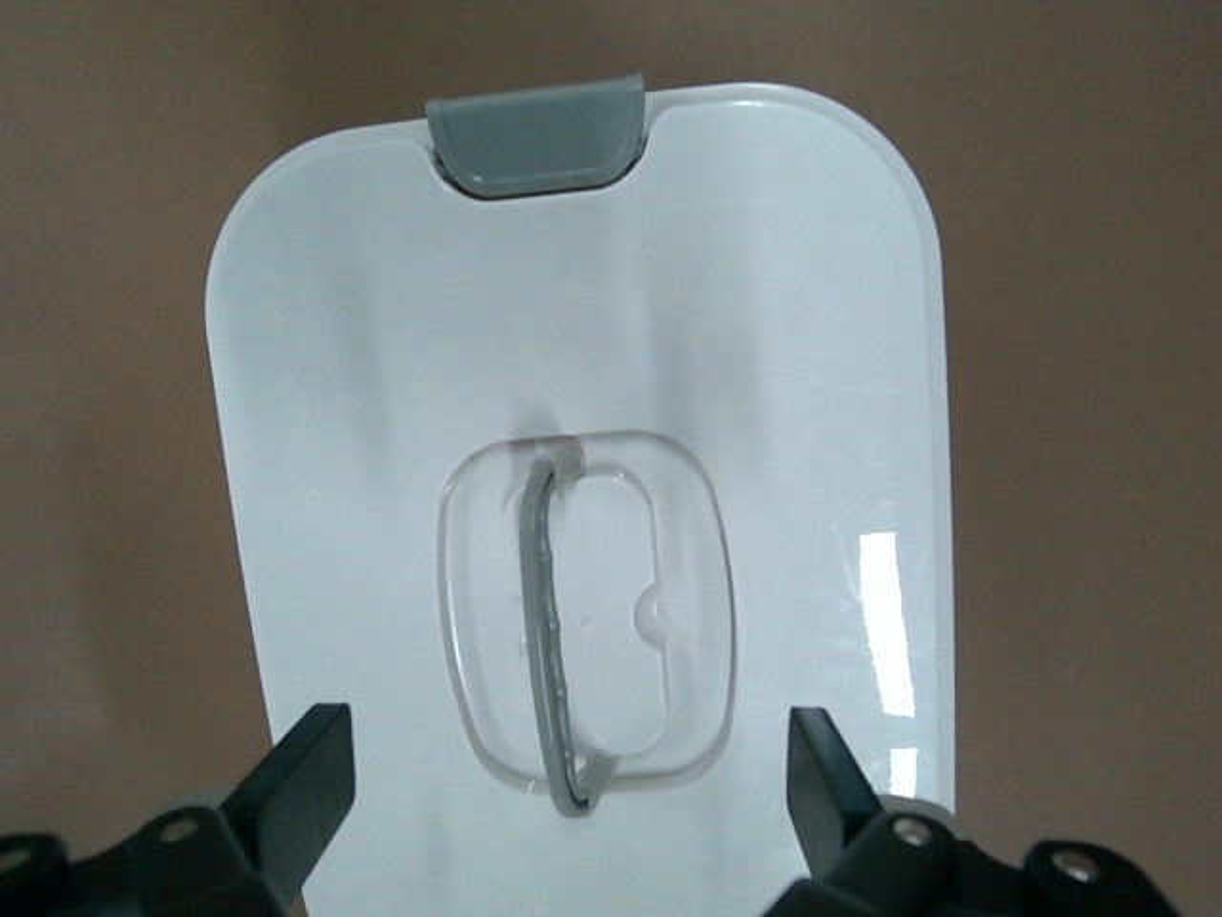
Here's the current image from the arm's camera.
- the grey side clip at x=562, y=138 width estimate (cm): 2.9
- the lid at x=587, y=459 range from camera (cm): 23.5
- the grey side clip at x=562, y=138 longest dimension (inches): 2.4
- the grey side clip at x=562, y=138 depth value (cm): 21.5
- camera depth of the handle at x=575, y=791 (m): 0.230
